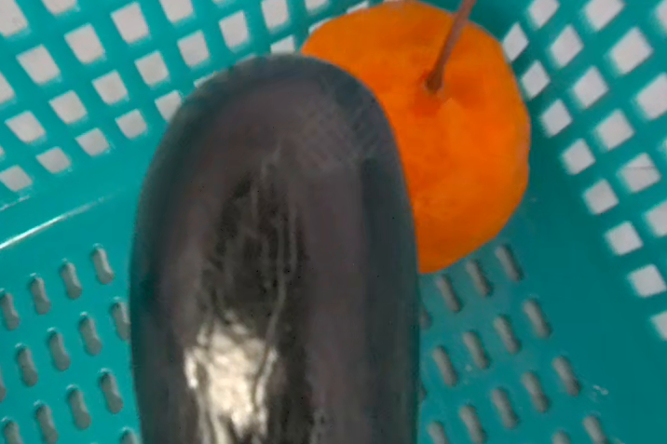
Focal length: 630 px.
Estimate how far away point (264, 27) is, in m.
0.151
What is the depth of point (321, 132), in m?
0.080
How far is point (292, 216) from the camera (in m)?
0.077
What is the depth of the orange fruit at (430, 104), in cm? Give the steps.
Real span ≈ 5.4 cm
Edges: (377, 6), (500, 230)
Span in the image = √((500 − 377)² + (230 − 6)²) = 256 px
Distance from the camera = focal length × real span / span in the image = 630 × 5.4 / 256 = 13.3 cm
